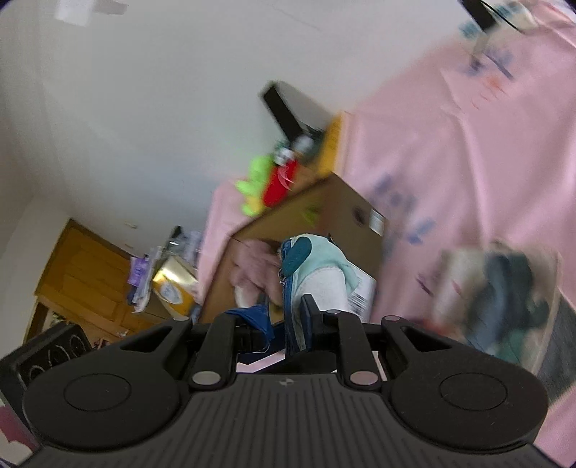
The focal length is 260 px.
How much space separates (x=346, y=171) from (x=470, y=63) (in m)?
0.337

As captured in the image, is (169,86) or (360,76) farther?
(169,86)

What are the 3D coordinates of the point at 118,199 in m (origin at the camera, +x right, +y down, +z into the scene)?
(-1.043, -0.211, 1.409)

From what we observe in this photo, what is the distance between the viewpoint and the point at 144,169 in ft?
3.585

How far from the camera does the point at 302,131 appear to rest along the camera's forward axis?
654 millimetres

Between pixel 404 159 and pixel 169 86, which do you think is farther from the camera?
pixel 169 86

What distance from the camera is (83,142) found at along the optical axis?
0.991 m

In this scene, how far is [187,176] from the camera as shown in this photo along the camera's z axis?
1.071 meters

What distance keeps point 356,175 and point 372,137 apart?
0.095m

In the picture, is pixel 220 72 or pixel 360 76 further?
pixel 220 72

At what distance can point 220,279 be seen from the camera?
528 millimetres

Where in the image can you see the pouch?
(317,274)

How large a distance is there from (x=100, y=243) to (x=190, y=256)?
179.6 centimetres

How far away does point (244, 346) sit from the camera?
0.313ft

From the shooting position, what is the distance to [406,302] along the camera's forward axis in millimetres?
270

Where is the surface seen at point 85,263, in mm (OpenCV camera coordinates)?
(-1948, 286, 2047)

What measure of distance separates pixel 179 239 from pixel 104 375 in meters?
1.198

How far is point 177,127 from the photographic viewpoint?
0.843 meters
